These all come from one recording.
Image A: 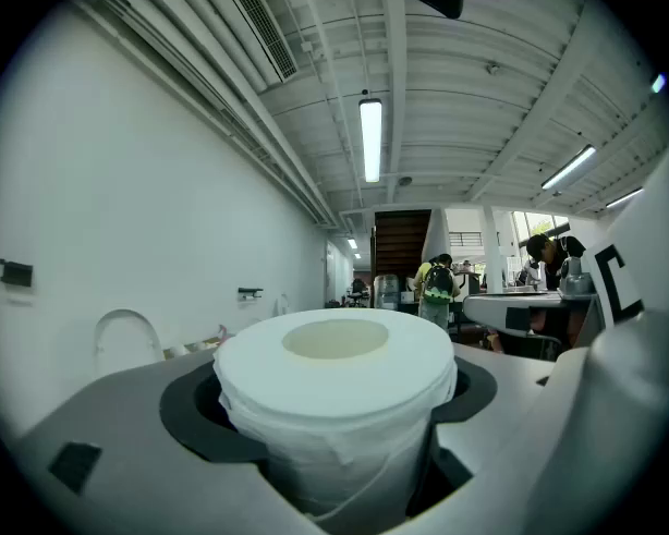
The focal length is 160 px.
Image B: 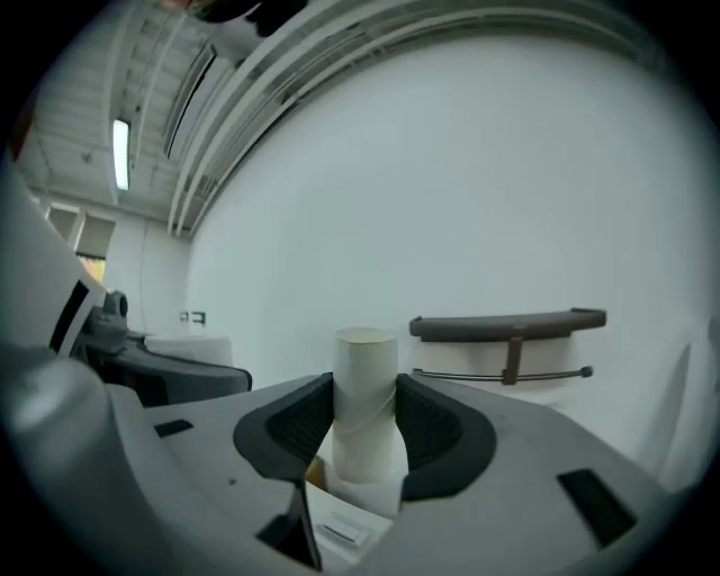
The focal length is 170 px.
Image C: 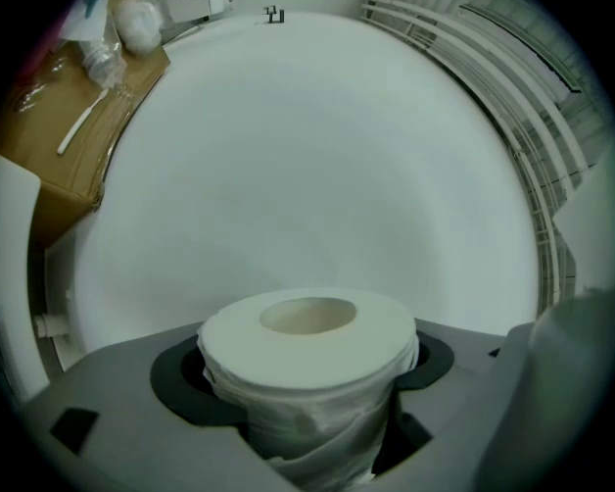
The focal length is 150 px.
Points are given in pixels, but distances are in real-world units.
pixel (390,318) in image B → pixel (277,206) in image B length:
2 ft
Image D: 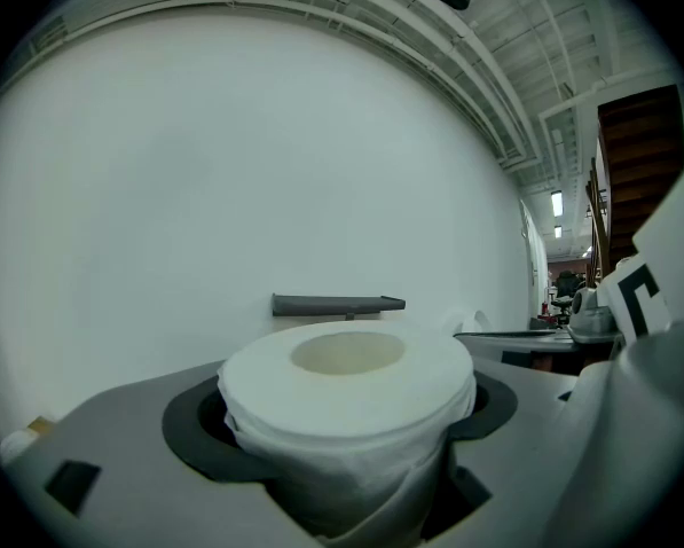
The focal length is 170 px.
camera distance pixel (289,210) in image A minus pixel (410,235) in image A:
-4 ft
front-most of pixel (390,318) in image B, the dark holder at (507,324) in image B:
The dark holder at (507,324) in image B
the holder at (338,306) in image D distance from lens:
1 ft
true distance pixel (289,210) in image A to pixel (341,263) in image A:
12 ft
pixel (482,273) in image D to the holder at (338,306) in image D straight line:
3 ft
